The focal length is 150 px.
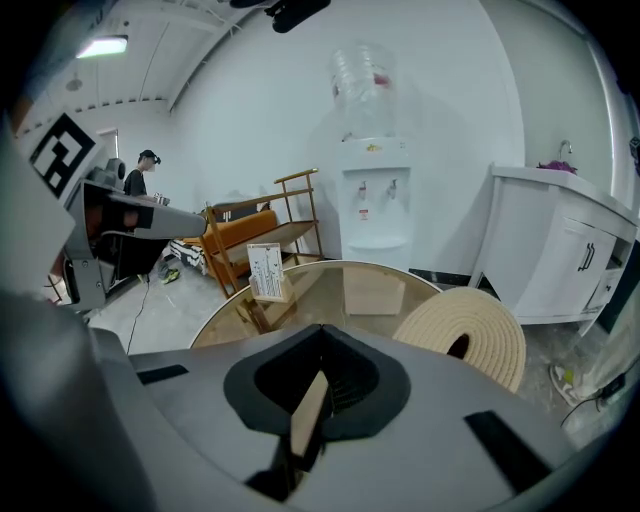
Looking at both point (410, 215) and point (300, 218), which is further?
point (300, 218)

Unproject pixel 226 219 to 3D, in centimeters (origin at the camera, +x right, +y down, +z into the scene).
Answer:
(-112.6, -37.0, 162.4)

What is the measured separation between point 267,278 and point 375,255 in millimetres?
439

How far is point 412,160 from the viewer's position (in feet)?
1.420

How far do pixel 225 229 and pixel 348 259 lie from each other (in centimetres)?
88.8

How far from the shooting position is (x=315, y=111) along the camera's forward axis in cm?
80.5

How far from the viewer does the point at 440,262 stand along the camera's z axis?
0.850 m

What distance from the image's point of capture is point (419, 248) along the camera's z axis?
0.889 metres

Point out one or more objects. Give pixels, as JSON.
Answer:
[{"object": "water dispenser", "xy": [373, 200]}, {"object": "rolled mat", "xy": [469, 332]}]

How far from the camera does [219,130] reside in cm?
125.1

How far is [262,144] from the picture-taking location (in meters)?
1.099

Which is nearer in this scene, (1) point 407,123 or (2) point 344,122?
(1) point 407,123

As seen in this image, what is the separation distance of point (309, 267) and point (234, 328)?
289mm

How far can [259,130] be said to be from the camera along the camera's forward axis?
1.050 metres

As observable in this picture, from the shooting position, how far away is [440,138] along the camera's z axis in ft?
1.867

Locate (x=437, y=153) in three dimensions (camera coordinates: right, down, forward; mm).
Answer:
(638, -528, 615)

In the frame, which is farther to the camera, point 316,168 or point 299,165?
point 299,165

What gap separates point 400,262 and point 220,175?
206.2 cm
